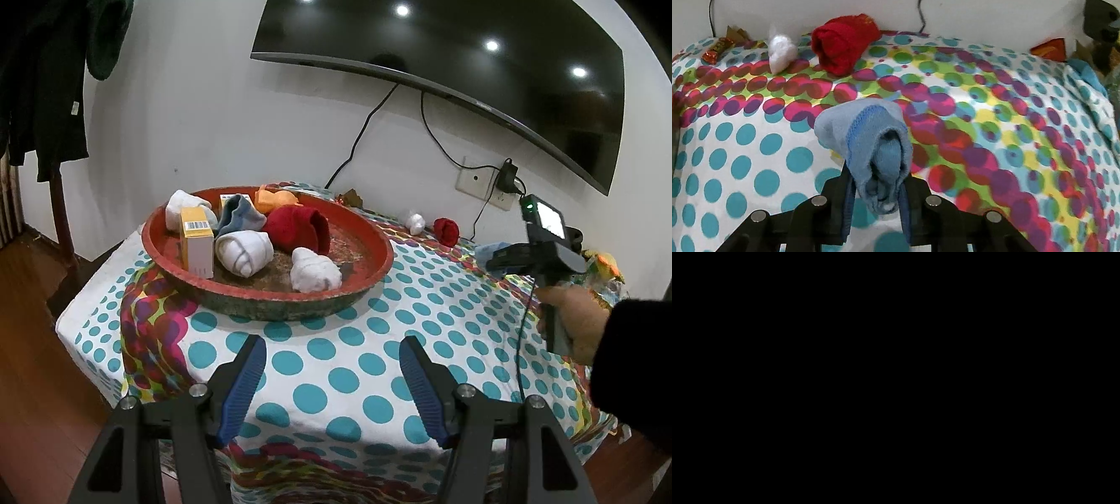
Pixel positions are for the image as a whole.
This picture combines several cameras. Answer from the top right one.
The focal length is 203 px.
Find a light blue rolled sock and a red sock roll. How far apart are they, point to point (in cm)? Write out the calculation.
Light blue rolled sock: pixel (874, 147), depth: about 7.9 cm
Red sock roll: pixel (842, 45), depth: about 20.3 cm
Offset across the image: about 8.9 cm
Depth offset = 20.3 - 7.9 = 12.4 cm
Total distance = sqrt(offset across the image^2 + depth offset^2) = sqrt(8.9^2 + 12.4^2) = 15.3 cm
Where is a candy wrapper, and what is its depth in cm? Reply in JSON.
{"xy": [717, 49], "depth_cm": 26.6}
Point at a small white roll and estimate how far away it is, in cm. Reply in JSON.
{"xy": [781, 52], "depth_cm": 21.6}
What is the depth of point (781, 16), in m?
0.27
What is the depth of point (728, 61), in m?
0.26
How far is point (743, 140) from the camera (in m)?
0.17
